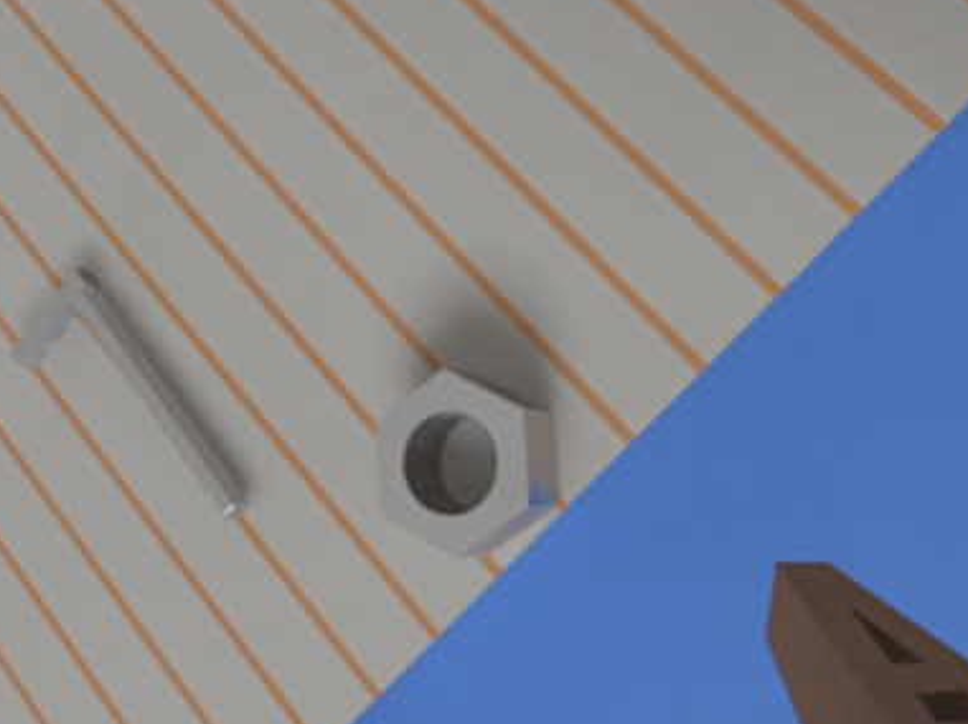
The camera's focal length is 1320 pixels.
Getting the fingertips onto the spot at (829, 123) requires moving 0.080 metres right, 0.021 metres up and 0.092 metres forward.
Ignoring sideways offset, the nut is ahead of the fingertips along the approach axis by 0.091 metres.
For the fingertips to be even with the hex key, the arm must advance 0.128 metres.
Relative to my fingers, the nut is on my right.
